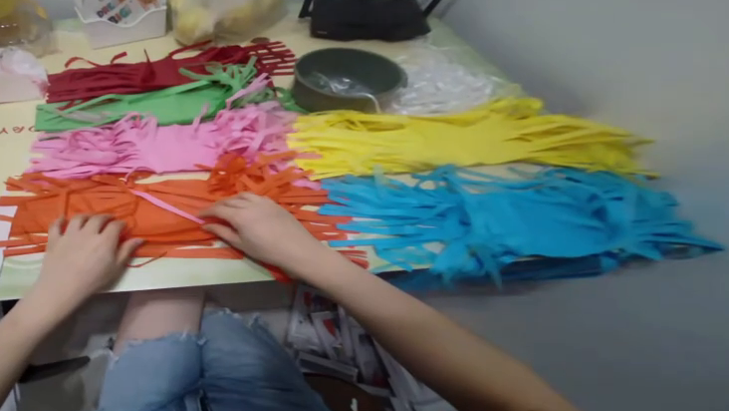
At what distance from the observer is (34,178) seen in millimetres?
289

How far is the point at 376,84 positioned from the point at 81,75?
0.521 meters

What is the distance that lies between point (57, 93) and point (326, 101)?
1.514ft

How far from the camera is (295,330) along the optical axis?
3.690 ft

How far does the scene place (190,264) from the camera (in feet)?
1.137

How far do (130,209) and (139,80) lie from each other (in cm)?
33.5

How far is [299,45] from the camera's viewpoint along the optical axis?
2.262 ft

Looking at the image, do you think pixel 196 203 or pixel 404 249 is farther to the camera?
pixel 404 249

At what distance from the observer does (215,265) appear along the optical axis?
0.362 meters

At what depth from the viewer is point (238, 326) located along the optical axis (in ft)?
1.676

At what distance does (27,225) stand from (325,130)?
0.470m

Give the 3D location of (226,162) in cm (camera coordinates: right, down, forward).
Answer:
(-15.6, -8.1, 42.0)

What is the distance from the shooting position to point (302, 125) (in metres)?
0.542

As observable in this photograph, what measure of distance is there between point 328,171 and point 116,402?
1.712ft

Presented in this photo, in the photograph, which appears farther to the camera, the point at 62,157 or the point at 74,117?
the point at 74,117

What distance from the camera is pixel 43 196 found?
0.945ft

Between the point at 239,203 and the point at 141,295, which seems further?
the point at 141,295

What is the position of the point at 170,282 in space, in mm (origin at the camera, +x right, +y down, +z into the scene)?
(-192, 121, 326)

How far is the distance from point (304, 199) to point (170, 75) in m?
0.394

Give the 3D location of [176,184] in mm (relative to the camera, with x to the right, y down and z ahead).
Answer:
(-215, -41, 384)

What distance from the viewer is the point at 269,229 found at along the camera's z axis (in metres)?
0.333
